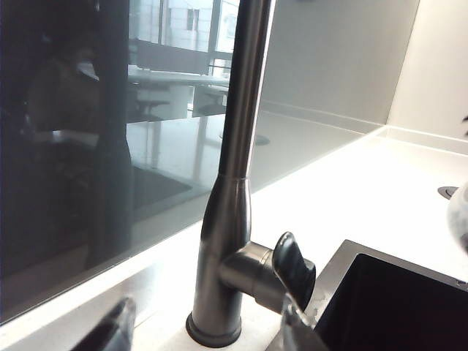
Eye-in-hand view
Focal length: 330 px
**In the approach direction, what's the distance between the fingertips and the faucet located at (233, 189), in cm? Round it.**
15

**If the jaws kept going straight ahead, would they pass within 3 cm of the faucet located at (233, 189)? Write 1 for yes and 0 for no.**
0

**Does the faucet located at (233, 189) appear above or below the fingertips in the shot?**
above

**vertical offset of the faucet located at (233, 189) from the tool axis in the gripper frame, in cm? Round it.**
5 down

